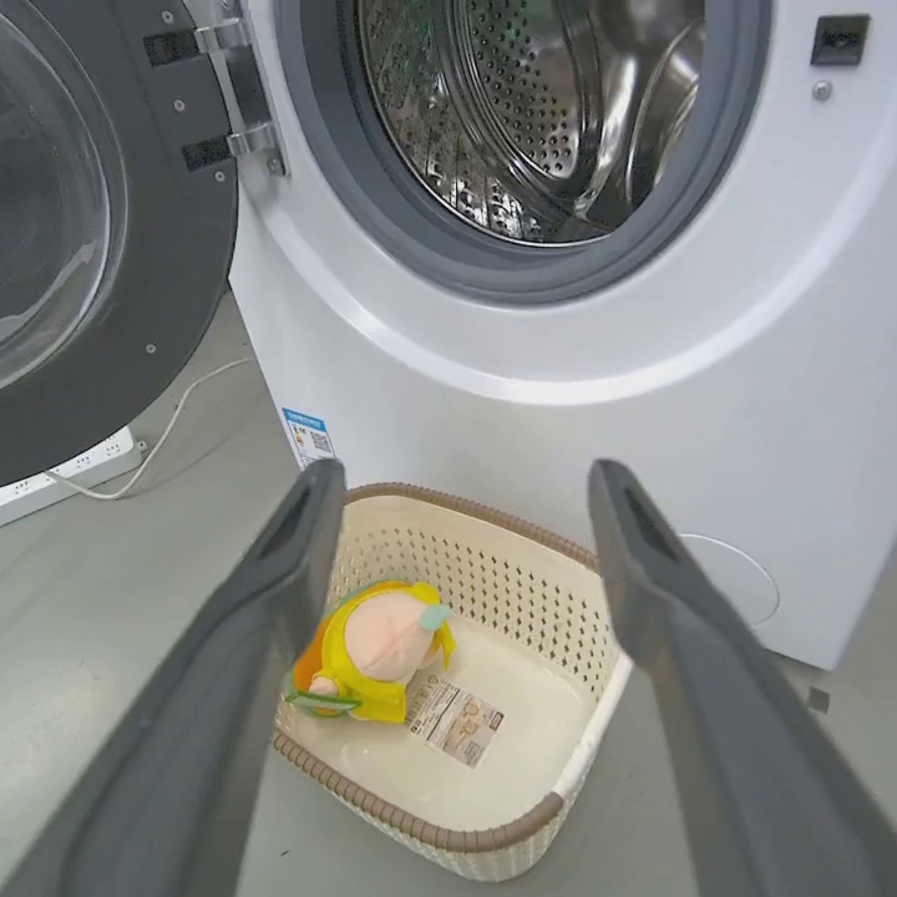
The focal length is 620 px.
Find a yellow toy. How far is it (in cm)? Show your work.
Location: (383, 637)
Edge pixels: (328, 716), (429, 584)
Apparent size = √((429 - 328)² + (716 - 584)²) = 166 px
Physical size ≈ 12.9 cm
Distance from the camera = focal length × physical size / apparent size = 620 × 12.9 / 166 = 48.2 cm
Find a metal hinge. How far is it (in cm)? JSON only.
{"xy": [222, 39], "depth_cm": 45.7}
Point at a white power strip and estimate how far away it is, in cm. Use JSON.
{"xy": [106, 465], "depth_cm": 90.3}
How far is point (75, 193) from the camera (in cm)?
42.1
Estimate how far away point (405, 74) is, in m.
0.549
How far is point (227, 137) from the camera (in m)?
0.481
